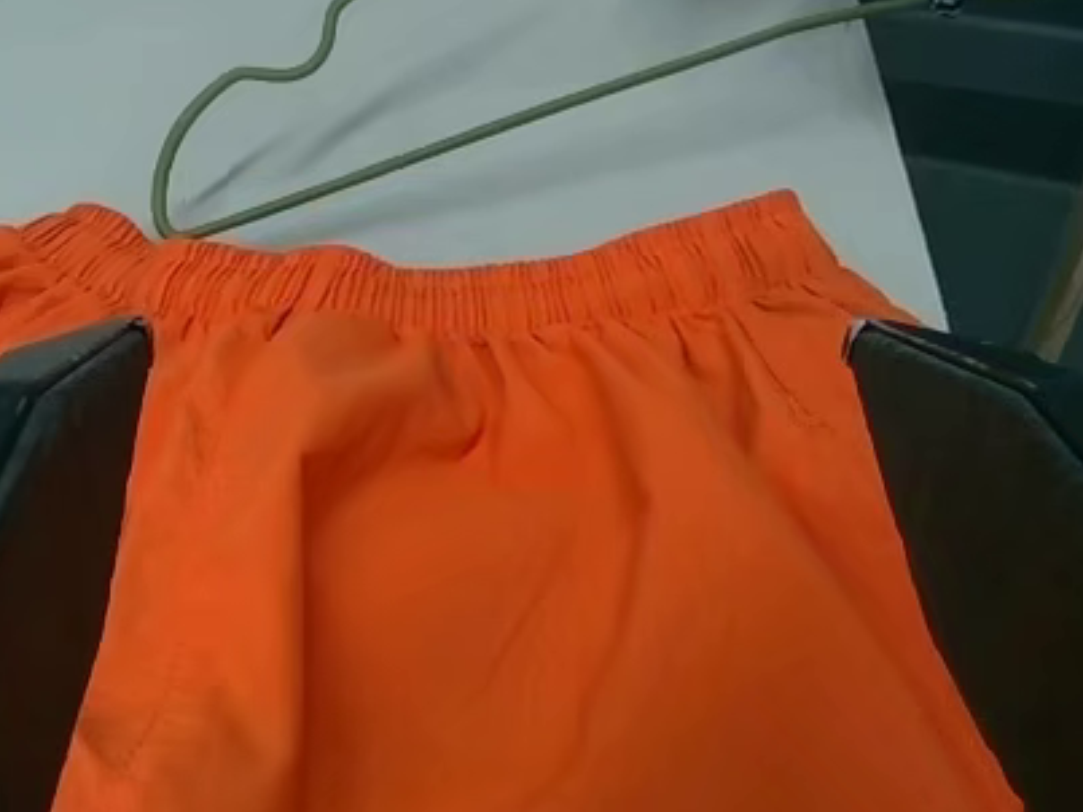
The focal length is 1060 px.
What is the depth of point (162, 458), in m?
0.248
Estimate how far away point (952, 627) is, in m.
0.086
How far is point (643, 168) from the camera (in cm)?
32.6
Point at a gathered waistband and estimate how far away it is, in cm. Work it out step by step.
Location: (708, 259)
Edge pixels: (66, 273), (835, 258)
Apparent span = sqrt((835 - 66)^2 + (273 - 258)^2) = 769 px
Physical span: about 21.1 cm
Distance = focal length * physical span / apparent span = 1060 * 21.1 / 769 = 29.1 cm
